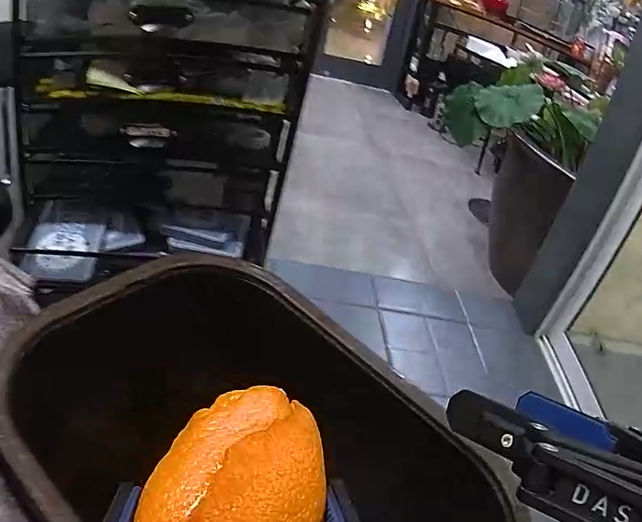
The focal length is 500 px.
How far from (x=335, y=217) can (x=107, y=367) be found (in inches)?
69.32

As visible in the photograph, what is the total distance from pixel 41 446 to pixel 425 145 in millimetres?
3184

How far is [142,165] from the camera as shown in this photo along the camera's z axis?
1.978 ft

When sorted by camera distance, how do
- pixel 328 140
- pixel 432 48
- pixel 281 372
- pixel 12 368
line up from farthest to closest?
pixel 432 48 > pixel 328 140 > pixel 281 372 > pixel 12 368

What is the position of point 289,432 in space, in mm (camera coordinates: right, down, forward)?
(-7, 38, 108)

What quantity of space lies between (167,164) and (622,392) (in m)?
1.42

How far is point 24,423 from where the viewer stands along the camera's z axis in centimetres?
22.9

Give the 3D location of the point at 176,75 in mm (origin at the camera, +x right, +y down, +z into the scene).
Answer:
(-157, -223, 540)

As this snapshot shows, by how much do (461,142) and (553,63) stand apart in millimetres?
785

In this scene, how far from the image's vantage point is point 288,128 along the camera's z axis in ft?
1.99

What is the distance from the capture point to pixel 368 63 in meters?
4.08

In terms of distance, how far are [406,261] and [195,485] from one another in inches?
72.50

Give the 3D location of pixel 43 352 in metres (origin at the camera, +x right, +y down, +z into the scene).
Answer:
(-0.160, 0.048, 0.255)

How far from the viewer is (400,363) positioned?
130.0cm

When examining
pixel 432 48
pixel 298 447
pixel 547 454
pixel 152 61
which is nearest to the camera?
pixel 298 447

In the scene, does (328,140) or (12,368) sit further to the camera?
(328,140)

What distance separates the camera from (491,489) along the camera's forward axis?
0.26 m

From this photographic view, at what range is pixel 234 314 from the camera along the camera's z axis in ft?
1.17

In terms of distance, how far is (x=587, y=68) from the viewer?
3.66 m

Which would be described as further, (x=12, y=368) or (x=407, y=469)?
(x=407, y=469)

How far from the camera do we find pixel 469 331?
1489 millimetres

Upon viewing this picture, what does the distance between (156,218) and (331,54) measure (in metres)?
3.81
